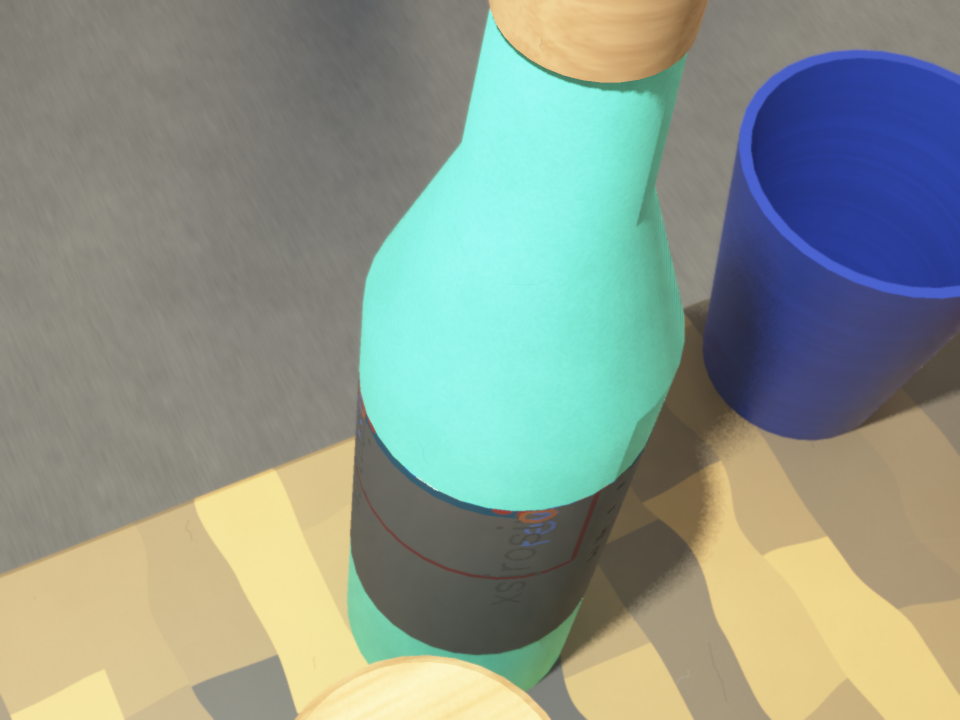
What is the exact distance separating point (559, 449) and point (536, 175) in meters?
0.06

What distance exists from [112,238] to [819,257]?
985 millimetres

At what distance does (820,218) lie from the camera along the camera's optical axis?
16.52 inches

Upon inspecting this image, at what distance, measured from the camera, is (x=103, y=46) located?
135.2 centimetres

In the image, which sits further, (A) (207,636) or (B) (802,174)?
(B) (802,174)

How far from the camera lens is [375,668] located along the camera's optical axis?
0.26 m

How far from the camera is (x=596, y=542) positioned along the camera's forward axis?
299mm

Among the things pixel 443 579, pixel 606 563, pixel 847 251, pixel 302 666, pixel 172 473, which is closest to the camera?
pixel 443 579

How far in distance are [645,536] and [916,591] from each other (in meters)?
0.08

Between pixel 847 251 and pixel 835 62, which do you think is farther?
pixel 847 251

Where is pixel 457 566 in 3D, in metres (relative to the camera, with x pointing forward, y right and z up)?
(0.289, -0.005, -0.042)

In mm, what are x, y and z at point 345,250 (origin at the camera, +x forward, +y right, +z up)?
(1251, -119, 97)

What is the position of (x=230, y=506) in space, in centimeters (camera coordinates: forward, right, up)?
(38.6, -6.8, -4.0)

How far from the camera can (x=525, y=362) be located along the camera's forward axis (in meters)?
0.23

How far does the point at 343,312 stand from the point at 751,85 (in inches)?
19.41

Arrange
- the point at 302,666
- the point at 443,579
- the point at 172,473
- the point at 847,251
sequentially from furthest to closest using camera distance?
the point at 172,473, the point at 847,251, the point at 302,666, the point at 443,579

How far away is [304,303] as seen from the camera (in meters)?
1.22

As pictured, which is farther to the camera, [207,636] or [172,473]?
[172,473]

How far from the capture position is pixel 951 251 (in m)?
0.40

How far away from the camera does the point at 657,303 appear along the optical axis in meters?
0.24

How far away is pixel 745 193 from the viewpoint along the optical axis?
1.150 ft

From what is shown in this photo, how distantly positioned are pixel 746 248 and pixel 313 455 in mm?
132

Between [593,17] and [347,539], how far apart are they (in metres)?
0.23
